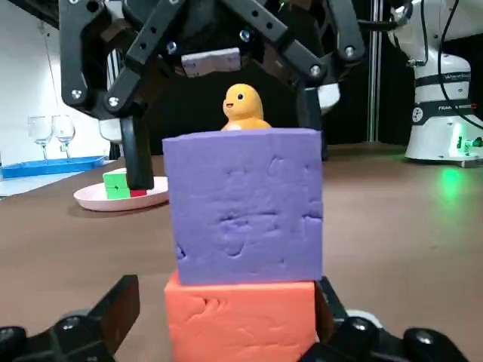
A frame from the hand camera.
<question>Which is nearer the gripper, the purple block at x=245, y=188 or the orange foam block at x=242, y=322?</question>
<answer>The orange foam block.</answer>
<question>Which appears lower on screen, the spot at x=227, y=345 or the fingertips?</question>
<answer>The spot at x=227, y=345.</answer>
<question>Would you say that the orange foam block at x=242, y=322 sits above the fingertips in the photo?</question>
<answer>No.</answer>
